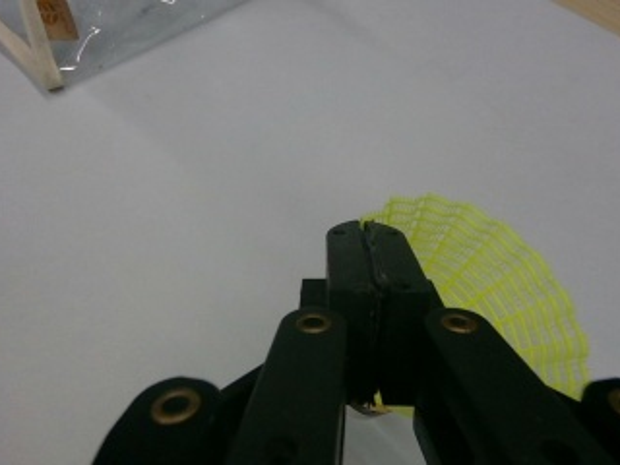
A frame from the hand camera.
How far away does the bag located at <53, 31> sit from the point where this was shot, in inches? Maybe 10.1 inches.
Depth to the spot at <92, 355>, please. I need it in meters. The depth is 0.188 meters.
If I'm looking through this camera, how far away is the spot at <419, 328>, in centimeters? 7.9 centimeters.
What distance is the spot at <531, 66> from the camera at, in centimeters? It's 29.0 centimeters away.
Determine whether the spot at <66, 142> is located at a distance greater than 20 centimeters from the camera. Yep
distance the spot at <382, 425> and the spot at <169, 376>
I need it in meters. Around 0.094 meters, point to point.
